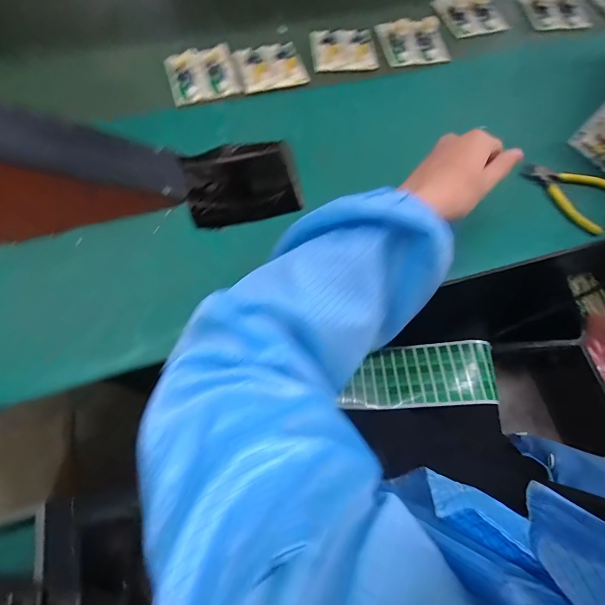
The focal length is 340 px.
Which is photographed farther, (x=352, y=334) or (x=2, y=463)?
(x=2, y=463)

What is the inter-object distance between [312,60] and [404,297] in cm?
45.5

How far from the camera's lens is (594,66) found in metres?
0.57

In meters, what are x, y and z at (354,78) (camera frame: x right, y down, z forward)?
(0.082, -0.348, 0.531)

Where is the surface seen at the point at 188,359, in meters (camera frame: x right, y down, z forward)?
(-0.078, 0.039, 0.234)

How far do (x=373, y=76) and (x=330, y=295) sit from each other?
0.43 metres

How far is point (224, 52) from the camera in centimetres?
52.5

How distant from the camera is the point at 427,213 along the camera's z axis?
27.7cm

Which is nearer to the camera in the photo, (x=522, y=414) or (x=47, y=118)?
(x=47, y=118)

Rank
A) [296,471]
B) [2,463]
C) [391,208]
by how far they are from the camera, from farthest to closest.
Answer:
[2,463]
[391,208]
[296,471]

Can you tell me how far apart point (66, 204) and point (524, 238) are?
567mm

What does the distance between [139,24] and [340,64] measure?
1.516 ft

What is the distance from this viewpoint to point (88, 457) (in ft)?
3.19

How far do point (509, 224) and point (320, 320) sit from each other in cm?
36.0

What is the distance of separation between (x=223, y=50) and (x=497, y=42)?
46.4 centimetres

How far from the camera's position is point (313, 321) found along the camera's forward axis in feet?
0.86

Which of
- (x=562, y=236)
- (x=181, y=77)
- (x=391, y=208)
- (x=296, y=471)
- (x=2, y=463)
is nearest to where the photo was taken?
(x=296, y=471)

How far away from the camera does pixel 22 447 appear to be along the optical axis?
0.98 metres

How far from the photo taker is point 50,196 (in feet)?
1.17

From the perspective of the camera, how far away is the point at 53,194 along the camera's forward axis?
1.170ft

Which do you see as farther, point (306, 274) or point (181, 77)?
point (181, 77)

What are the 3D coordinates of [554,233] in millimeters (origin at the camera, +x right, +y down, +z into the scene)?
(328, -89, 445)

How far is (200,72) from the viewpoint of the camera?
0.52 metres
